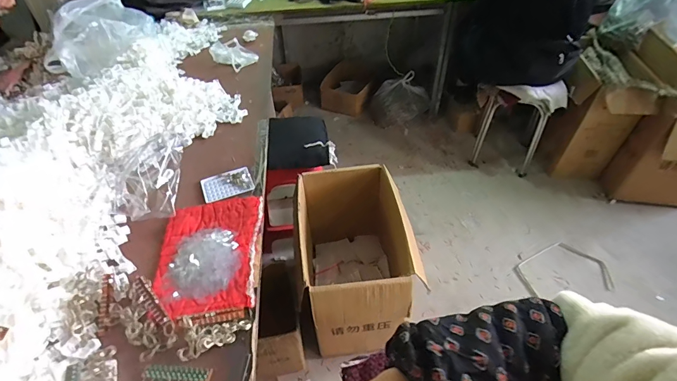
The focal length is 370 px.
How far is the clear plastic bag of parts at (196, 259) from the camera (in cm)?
82.0
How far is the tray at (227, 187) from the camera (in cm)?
100.3
